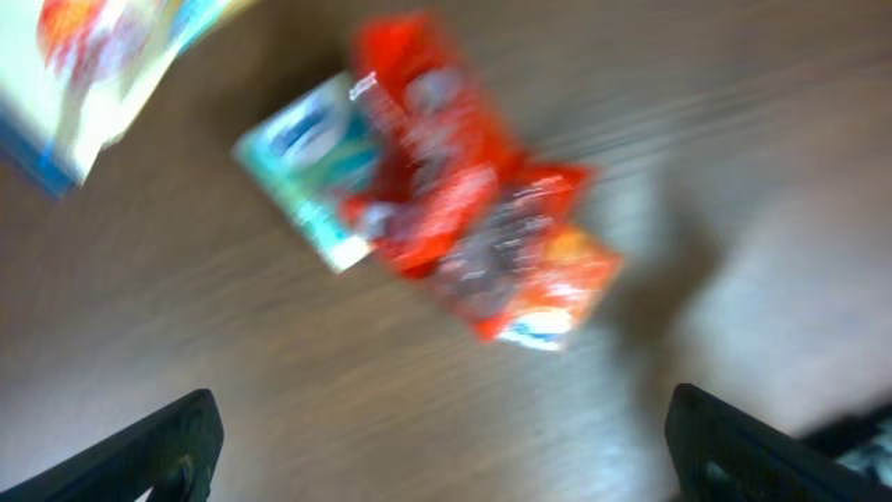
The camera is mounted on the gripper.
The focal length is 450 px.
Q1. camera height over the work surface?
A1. 24.0 centimeters

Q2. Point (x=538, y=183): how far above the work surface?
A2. 3.6 centimeters

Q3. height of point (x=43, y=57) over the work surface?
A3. 1.9 centimeters

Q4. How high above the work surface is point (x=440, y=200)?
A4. 7.5 centimeters

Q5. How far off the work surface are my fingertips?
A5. 16.2 centimeters

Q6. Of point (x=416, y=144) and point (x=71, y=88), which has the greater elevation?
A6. point (x=416, y=144)

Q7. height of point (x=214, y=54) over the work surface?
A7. 0.0 centimeters

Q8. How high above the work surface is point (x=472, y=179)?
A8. 7.6 centimeters

